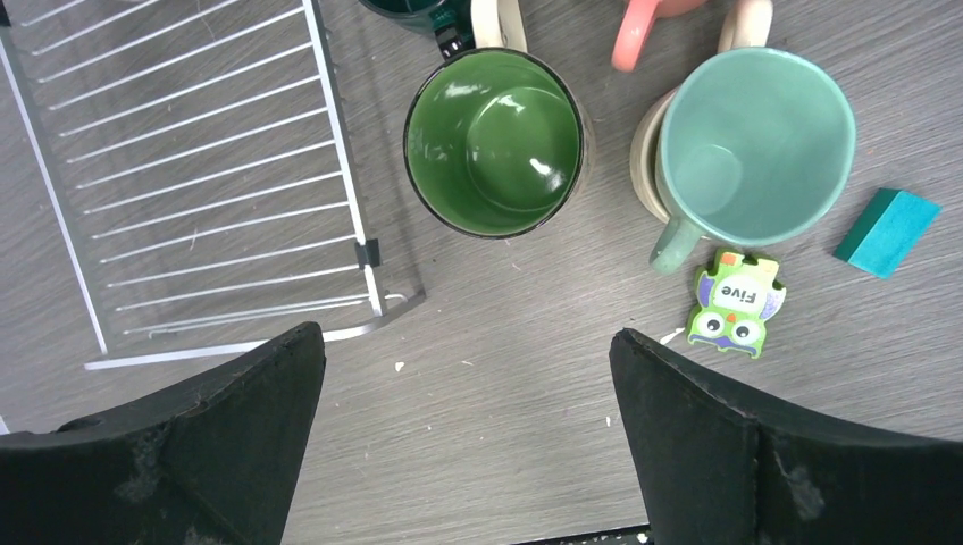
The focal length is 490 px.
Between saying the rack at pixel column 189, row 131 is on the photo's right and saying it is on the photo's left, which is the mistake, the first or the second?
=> the first
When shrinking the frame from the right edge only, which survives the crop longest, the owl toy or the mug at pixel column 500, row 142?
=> the mug
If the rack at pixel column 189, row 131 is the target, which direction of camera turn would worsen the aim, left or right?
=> right
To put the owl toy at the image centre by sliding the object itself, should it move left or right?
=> left
